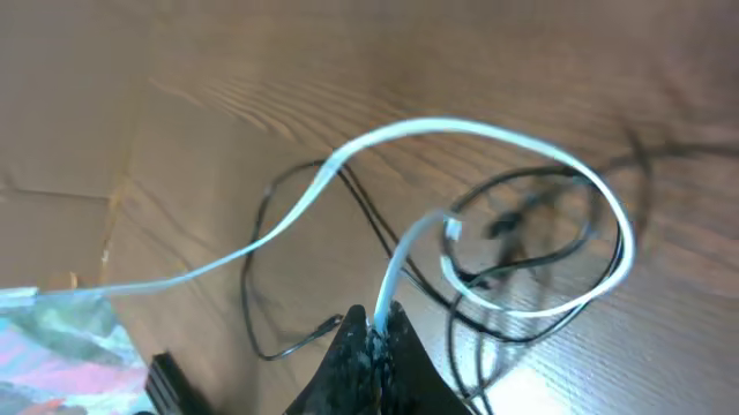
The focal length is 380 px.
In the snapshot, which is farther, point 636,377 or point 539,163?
point 539,163

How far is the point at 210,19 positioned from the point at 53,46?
293 mm

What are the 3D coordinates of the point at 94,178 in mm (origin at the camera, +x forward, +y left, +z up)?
(753, 552, 56)

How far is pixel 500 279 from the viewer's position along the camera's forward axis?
0.28 m

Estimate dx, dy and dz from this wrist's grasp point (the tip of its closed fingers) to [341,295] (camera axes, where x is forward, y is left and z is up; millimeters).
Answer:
(276, 24, -54)

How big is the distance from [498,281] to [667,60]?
17.6 centimetres

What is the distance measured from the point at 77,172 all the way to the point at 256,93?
48.7 centimetres

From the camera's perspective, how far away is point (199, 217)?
1.843 ft

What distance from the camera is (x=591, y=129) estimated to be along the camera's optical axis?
24.7 cm

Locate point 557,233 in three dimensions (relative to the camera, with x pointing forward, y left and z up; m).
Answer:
(0.254, -0.130, -0.019)

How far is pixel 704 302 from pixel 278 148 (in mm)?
406

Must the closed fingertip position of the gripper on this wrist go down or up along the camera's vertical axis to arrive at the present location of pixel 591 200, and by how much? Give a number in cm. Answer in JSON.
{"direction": "up", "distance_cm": 3.9}

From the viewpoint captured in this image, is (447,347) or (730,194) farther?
(447,347)

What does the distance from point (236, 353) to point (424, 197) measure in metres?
0.33

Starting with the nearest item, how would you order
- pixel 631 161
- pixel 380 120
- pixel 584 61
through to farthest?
pixel 631 161 < pixel 584 61 < pixel 380 120

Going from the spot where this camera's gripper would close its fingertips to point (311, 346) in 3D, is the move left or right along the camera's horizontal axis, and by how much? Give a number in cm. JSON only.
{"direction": "left", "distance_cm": 5.7}

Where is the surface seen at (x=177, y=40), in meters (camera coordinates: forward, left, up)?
(0.680, 0.345, 0.302)

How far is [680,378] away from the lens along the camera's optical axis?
0.683ft

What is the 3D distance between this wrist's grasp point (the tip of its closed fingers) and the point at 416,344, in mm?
26

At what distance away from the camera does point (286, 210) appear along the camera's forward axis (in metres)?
0.43

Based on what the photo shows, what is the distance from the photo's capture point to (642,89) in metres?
0.23

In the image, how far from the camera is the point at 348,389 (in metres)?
0.07

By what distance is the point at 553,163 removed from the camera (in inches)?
10.24

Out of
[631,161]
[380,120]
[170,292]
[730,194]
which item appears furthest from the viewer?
[170,292]

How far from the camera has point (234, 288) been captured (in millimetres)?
488

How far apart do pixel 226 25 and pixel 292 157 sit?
0.932 ft

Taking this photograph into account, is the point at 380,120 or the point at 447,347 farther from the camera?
the point at 380,120
